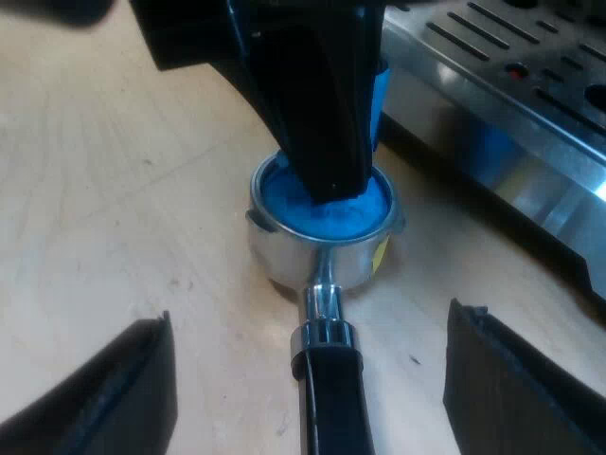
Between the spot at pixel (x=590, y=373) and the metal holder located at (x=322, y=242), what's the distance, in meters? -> About 0.12 meters.
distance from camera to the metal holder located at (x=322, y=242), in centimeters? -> About 21 centimeters.
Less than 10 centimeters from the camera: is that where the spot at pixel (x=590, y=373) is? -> Nope.
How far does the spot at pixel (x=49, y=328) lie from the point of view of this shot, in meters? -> About 0.23 meters.
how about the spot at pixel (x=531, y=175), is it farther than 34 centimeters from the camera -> Nope.
